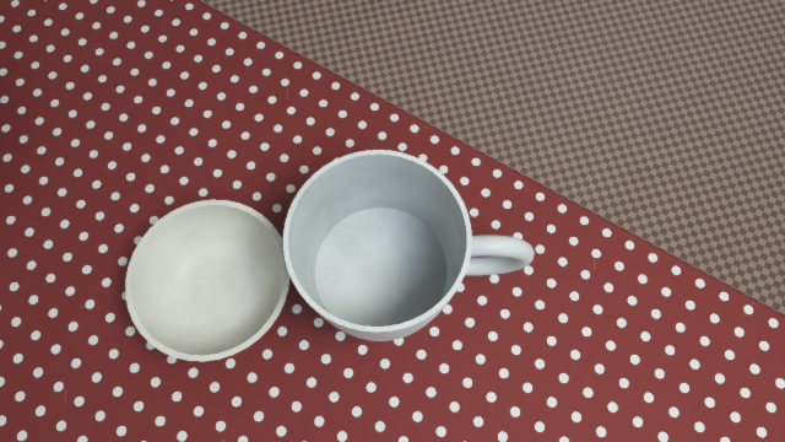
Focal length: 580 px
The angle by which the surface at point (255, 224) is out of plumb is 22 deg.
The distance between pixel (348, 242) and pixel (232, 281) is 2.7 inches.
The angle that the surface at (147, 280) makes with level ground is 63 deg.
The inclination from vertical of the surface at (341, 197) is 3 deg.
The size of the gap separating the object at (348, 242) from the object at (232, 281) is 0.2 inches.
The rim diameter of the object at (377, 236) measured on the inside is 3.2 inches.
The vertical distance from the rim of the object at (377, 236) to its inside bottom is 2.8 inches.
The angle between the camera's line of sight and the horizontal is 73 deg.
